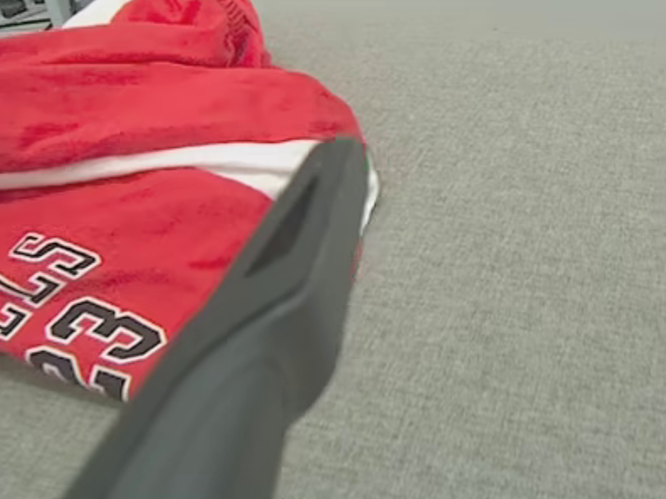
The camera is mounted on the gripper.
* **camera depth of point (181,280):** 26.8 centimetres
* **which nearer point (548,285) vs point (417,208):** Point (548,285)
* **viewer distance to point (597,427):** 21.5 centimetres
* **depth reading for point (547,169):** 30.6 centimetres
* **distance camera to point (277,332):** 8.3 centimetres
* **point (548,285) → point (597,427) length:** 5.5 centimetres
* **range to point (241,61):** 37.1 centimetres
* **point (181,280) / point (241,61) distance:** 13.6 centimetres
